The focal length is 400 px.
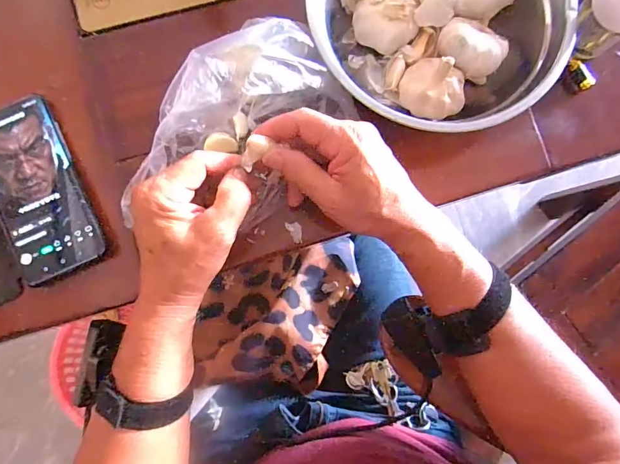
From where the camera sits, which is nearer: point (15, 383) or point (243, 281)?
point (243, 281)

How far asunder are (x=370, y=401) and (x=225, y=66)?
42.9cm

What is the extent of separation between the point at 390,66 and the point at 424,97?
0.052m

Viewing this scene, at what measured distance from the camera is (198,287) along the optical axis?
306mm

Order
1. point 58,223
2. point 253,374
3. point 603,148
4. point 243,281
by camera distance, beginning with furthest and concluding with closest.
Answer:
point 243,281 > point 253,374 > point 603,148 > point 58,223

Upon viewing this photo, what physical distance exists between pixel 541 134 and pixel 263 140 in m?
0.283

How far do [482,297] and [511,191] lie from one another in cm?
93.3

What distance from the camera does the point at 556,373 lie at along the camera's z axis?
11.97 inches

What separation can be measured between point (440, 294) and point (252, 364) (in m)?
0.276

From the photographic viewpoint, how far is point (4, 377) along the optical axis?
3.351ft

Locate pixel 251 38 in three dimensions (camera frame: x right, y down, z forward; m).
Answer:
(-0.044, -0.147, 0.302)

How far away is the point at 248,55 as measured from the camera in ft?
0.966

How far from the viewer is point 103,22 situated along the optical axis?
393 millimetres

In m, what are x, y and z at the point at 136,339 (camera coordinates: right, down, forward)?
(-0.132, 0.082, 0.304)

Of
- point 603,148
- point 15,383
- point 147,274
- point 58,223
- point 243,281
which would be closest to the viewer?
point 147,274

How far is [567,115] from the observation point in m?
0.399

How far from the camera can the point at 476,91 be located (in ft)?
1.309

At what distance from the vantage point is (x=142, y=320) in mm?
305

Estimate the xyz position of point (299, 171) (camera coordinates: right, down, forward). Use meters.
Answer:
(-0.008, -0.047, 0.308)

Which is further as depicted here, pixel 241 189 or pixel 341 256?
pixel 341 256

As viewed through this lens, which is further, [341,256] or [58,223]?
[341,256]

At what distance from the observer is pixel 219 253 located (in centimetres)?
29.8

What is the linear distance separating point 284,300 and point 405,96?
27.3 cm
